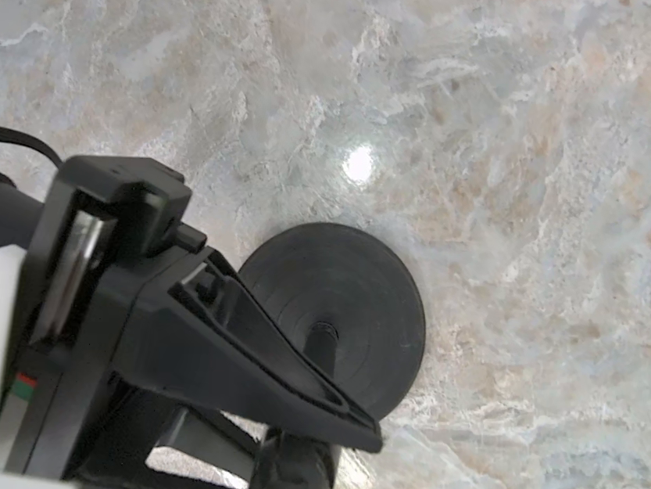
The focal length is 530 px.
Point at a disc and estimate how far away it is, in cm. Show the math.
Position in the image: (326, 276)
Opposite edges: (277, 234), (418, 369)
Apparent size = √((418 − 277)² + (369 − 234)²) = 195 px
Actual size ≈ 10.6 cm
Depth = focal length × actual size / apparent size = 530 × 10.6 / 195 = 28.8 cm
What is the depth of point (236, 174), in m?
0.30
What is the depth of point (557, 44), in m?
0.28
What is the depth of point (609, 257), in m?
0.29
